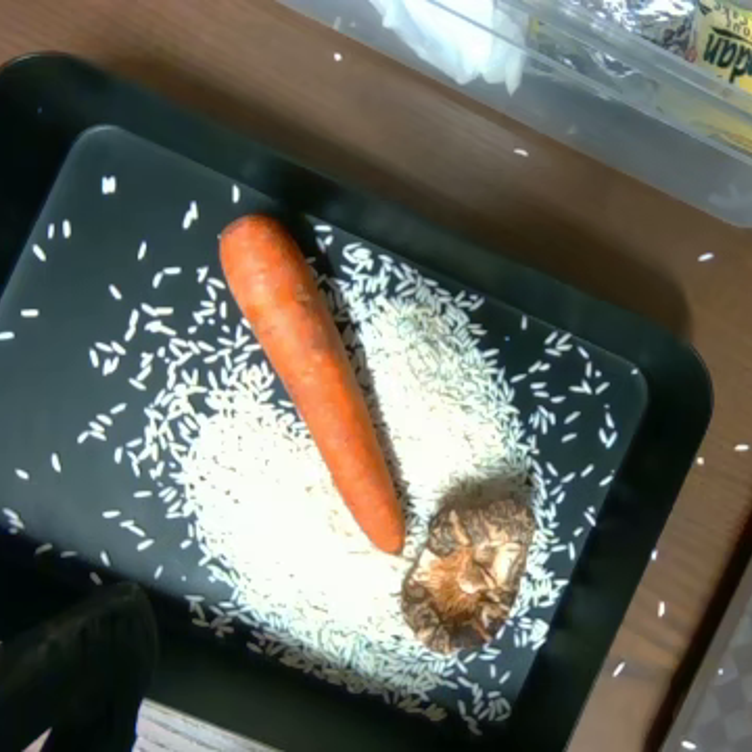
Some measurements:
How far away is the carrot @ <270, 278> from the hand's fingertips (cm)? Return JSON. Answer: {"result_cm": 17.4}
What's the sideways correction so the jaws line up with the black tray @ <65, 126> (cm)? Return JSON. Count right as positive. Answer: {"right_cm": -15.3}
Along the approach axis only, how far from the fingertips to the black tray @ <65, 126> (cm)? Return JSON. Answer: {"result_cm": 19.6}
